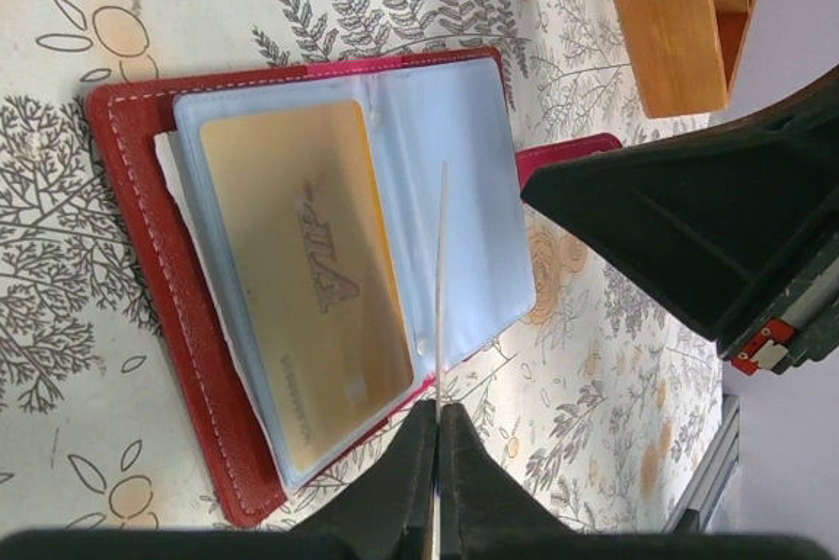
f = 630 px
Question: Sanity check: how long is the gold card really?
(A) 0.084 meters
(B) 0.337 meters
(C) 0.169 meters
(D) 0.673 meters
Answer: (A) 0.084 meters

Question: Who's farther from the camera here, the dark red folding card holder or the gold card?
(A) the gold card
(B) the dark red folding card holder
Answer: (A) the gold card

